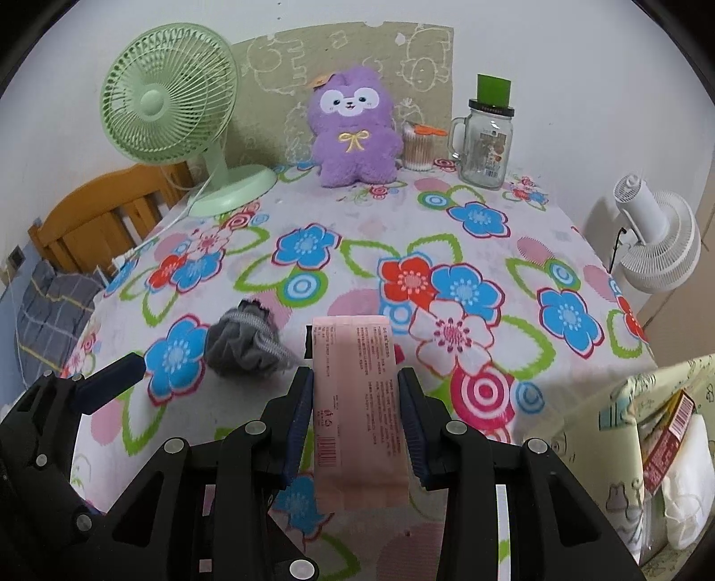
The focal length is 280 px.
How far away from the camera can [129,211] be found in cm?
51.3

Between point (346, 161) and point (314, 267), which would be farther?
point (346, 161)

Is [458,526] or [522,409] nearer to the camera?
[458,526]

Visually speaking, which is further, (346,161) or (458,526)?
(346,161)

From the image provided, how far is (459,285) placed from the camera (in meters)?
0.244

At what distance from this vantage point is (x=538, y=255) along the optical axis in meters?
0.267

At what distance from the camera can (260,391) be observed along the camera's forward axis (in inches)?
7.48

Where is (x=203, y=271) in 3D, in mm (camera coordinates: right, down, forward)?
(-179, -40, 289)

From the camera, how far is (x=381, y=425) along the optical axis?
10.8 cm

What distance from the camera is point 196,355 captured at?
0.701 ft

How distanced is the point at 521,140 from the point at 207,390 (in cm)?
66.3

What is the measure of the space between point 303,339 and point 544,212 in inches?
15.57

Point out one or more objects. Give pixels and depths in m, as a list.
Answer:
- floral tablecloth (447, 232): 0.301 m
- pink packet (355, 402): 0.114 m

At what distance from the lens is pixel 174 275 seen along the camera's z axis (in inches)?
11.42

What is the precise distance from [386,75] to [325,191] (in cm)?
26.2

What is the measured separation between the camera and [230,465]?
0.060 m

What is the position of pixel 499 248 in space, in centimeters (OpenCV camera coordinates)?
(16.3, -6.5, 27.7)

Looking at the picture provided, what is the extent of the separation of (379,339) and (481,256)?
0.198 meters
